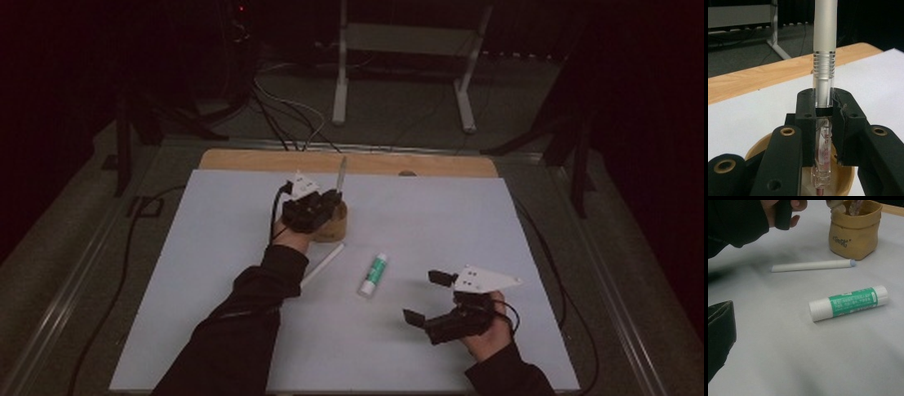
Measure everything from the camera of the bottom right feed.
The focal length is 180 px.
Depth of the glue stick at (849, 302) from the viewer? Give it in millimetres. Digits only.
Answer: 211
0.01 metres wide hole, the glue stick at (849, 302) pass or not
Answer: no
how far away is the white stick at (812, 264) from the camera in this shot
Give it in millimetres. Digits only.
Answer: 298
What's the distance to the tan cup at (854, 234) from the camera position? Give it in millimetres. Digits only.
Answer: 273
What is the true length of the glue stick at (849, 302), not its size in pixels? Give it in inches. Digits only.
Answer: 3.8
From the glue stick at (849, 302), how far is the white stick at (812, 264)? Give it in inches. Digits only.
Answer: 4.5
